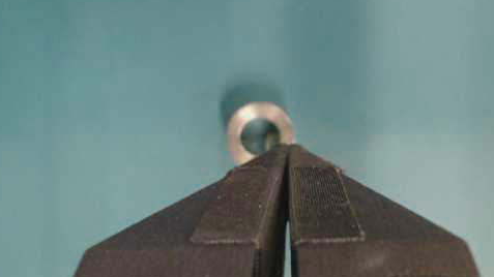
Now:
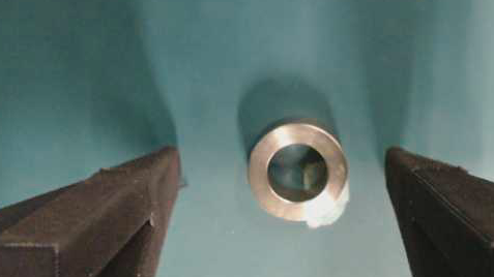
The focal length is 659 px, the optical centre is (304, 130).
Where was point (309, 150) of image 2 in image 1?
[268, 123]
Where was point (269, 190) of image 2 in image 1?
[241, 149]
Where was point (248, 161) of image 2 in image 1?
[225, 131]
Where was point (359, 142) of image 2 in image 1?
[303, 117]
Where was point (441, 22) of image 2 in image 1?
[354, 33]
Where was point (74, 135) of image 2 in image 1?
[107, 116]
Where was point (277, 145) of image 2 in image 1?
[246, 118]
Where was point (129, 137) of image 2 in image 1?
[145, 117]
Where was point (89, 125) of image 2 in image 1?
[117, 108]
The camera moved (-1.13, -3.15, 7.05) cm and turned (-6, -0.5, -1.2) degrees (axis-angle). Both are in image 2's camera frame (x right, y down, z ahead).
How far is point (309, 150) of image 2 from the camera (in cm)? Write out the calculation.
Match in image 1: (268, 123)
Lens distortion: small
Without the rotation = (268, 123) rotated by (6, 0.5, 1.2) degrees = (274, 53)
Parallax in y = 53 − 150 = -97 px
Pixels from centre = 53 − 130 = -77 px
Depth = (focal length × move down − pixels from centre × move ahead) ÷ parallax = (659 × (-3.15) − (-77) × 7.05) ÷ (-97) = (-2075.85 − (-542.85)) ÷ (-97) = -1533 ÷ (-97) = 15.8 cm
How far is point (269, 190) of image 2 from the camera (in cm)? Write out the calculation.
Match in image 1: (241, 149)
Lens distortion: small
Without the rotation = (241, 149) rotated by (6, 0.5, 1.2) degrees = (247, 79)
Parallax in y = 79 − 190 = -111 px
Pixels from centre = 79 − 130 = -51 px
Depth = (focal length × move down − pixels from centre × move ahead) ÷ parallax = (659 × (-3.15) − (-51) × 7.05) ÷ (-111) = (-2075.85 − (-359.55)) ÷ (-111) = -1716.3 ÷ (-111) = 15.5 cm
